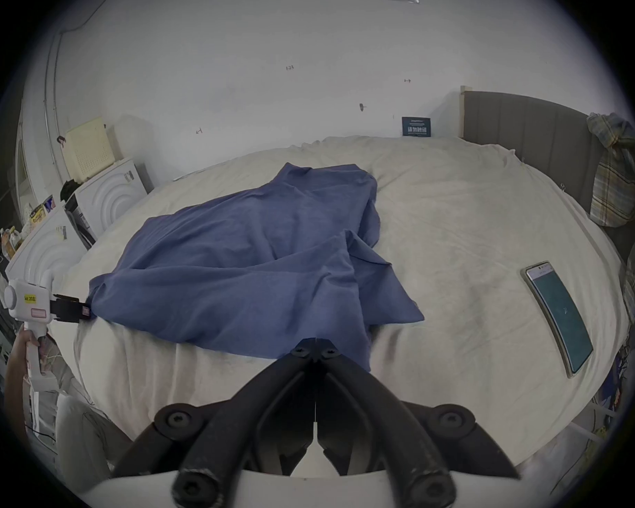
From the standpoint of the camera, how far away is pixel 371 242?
9.64 inches

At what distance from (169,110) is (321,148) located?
3.645 feet

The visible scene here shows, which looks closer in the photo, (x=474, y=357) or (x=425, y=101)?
(x=474, y=357)

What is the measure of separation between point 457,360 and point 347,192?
0.971 ft

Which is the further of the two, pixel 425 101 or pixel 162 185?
pixel 162 185

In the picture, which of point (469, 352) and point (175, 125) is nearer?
point (469, 352)

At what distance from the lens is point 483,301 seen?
0.16 m

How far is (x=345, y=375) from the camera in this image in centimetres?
7.1

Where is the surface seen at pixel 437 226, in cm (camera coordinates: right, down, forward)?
(17.7, -4.0, 25.5)

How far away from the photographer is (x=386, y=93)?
30.32 inches

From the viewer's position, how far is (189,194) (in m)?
0.60

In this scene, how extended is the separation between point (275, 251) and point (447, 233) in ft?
0.80

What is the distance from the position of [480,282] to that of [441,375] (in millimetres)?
121

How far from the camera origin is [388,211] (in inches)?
11.63

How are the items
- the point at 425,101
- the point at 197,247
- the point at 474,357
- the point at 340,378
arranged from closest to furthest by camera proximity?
the point at 340,378, the point at 474,357, the point at 197,247, the point at 425,101

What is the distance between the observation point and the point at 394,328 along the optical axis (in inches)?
6.35

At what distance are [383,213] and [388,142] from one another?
623 millimetres

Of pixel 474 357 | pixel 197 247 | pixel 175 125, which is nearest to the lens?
pixel 474 357

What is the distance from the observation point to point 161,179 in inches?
44.99

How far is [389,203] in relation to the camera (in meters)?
0.31

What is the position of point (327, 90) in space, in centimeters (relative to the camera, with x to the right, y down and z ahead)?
(5.6, -85.1, 79.1)

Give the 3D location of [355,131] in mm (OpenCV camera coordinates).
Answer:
(208, -670, 928)

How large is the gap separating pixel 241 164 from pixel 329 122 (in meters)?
0.52
